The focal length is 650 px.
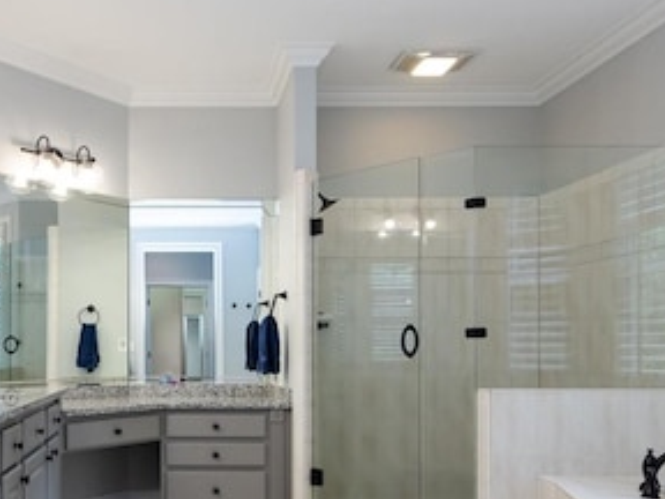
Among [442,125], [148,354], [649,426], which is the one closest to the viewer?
[649,426]

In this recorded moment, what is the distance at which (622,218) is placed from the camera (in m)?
3.43

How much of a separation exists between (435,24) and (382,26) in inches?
9.6

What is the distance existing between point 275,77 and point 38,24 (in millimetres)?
1295

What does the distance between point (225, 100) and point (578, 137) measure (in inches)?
75.6

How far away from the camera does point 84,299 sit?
3.46 meters

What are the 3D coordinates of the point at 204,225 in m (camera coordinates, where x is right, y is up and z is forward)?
(-0.76, 0.13, 3.80)

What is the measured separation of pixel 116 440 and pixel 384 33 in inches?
94.1

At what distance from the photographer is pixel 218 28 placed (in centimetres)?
323

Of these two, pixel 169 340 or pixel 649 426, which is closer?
pixel 649 426

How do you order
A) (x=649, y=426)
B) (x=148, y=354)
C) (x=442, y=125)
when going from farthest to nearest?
1. (x=442, y=125)
2. (x=148, y=354)
3. (x=649, y=426)

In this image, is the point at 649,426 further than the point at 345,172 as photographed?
No

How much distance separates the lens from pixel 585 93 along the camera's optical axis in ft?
13.2

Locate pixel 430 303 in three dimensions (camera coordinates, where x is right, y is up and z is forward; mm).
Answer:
(444, -288, 3402)

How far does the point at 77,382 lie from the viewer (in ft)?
11.1

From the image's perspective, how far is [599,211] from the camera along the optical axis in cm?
353

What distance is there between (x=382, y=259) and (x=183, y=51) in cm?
146

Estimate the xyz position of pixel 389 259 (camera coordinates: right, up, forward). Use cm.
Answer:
(25, -7, 352)

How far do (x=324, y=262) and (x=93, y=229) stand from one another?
129 centimetres

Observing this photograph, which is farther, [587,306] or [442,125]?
[442,125]

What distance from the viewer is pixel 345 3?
3.19 metres

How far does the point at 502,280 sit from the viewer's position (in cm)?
340

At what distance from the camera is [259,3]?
3.08m
